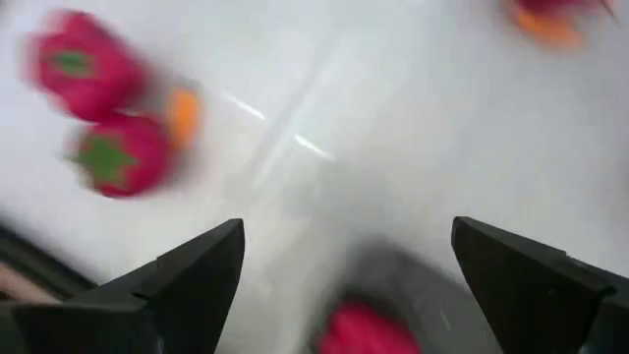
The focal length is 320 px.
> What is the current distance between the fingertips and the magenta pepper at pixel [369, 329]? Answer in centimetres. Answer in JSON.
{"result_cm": 16.5}
